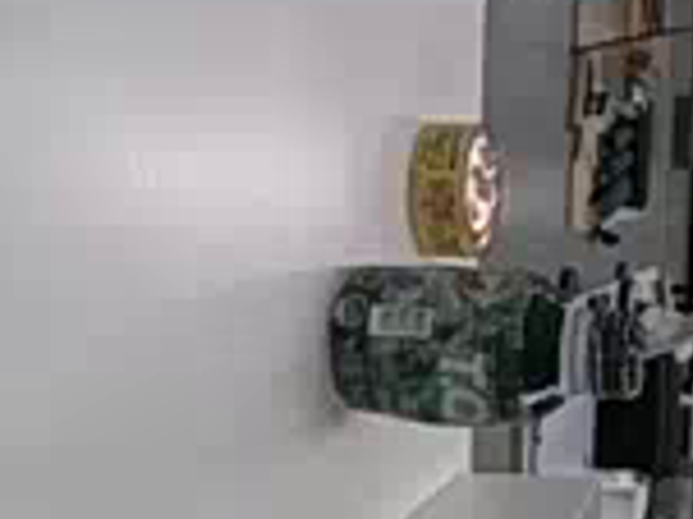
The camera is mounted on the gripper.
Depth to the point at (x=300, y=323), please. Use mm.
About 413 millimetres.
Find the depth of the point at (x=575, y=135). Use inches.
About 184.4 inches.
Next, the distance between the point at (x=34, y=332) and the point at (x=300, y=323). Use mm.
About 154 millimetres.
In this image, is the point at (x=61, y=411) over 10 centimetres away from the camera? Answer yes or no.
Yes.
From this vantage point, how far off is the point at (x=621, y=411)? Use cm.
About 154.9 centimetres.
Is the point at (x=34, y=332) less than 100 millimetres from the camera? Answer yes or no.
No.
